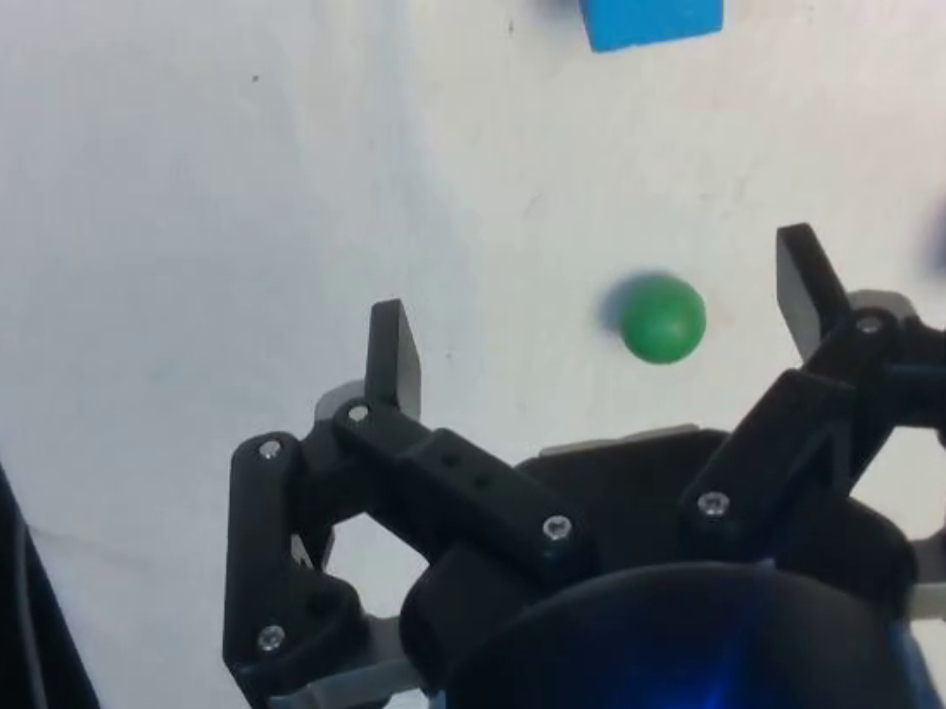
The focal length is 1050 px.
Question: What does the green ball measure across?
Answer: 4.0 cm

Question: What's the z-distance of the green ball from the camera?
Answer: 49.9 cm

